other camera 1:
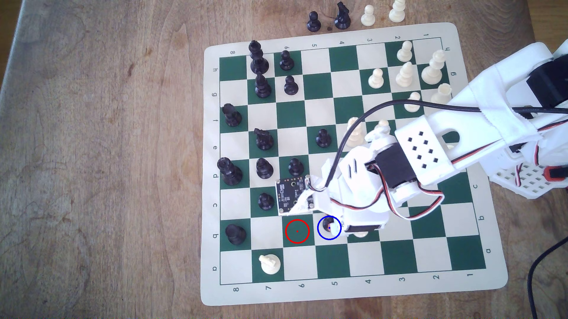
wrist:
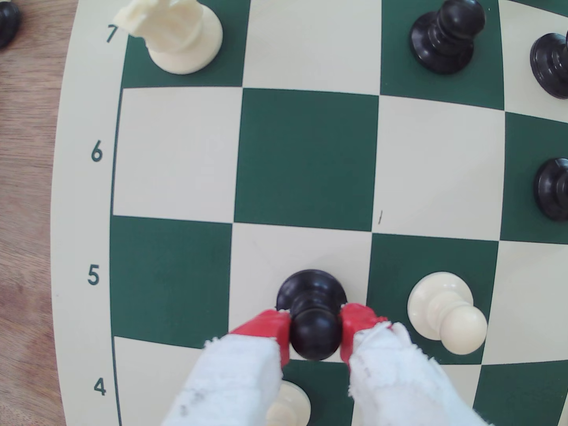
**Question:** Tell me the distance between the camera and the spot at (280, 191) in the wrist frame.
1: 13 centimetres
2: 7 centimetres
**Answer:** 1

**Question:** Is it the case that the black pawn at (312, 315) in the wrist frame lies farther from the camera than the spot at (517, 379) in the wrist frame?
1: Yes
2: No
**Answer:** 2

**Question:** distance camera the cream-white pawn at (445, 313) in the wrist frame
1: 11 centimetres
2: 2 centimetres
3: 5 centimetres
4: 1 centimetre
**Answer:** 1

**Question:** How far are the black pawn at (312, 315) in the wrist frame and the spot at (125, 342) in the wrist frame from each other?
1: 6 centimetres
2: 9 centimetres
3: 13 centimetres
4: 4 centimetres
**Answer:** 1

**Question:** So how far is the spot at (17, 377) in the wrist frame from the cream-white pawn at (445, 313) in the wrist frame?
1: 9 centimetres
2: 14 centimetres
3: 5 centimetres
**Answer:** 2

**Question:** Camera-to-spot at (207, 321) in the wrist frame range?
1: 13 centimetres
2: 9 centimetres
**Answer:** 1

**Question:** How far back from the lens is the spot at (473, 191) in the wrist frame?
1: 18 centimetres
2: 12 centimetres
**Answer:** 2

